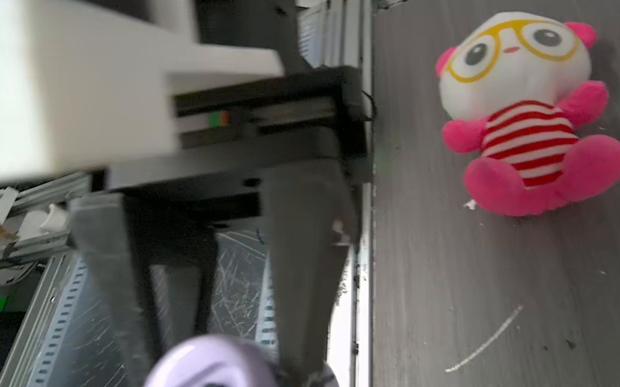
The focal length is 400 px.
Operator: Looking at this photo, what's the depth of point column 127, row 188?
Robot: Point column 127, row 188 sits about 12.4 cm away.
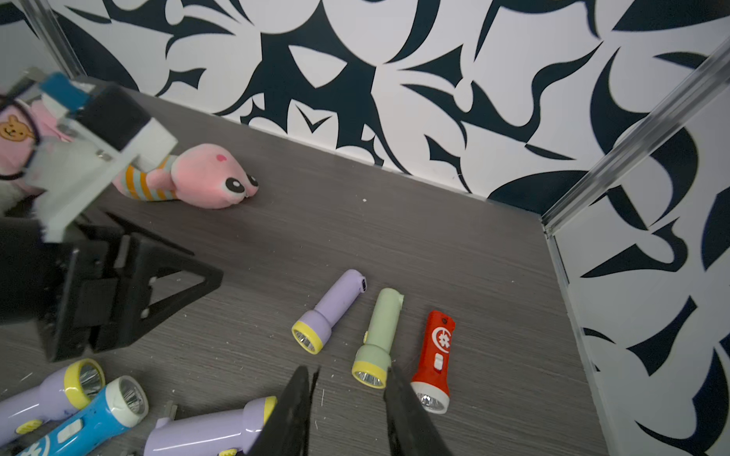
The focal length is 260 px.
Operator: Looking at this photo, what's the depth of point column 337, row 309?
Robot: Point column 337, row 309 sits about 34.4 cm away.
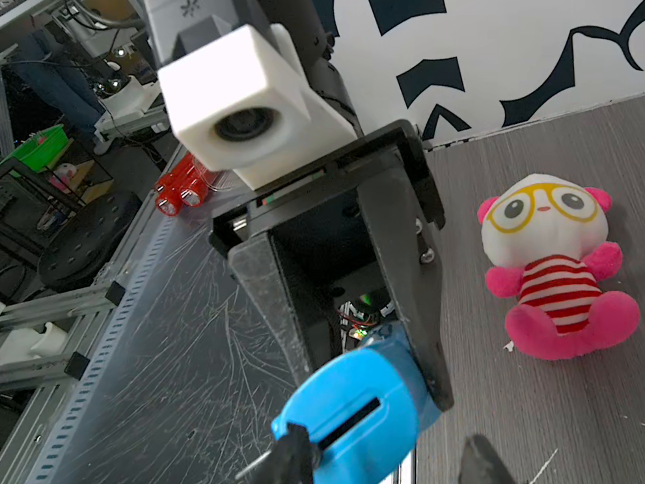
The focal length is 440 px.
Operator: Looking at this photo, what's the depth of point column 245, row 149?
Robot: Point column 245, row 149 sits about 14.4 cm away.
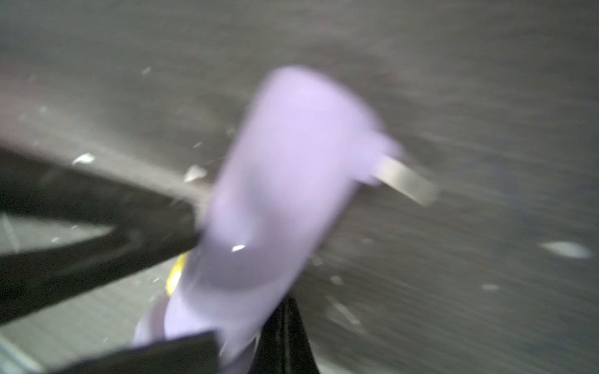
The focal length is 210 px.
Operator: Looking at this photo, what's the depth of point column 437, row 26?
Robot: Point column 437, row 26 sits about 6.3 cm away.
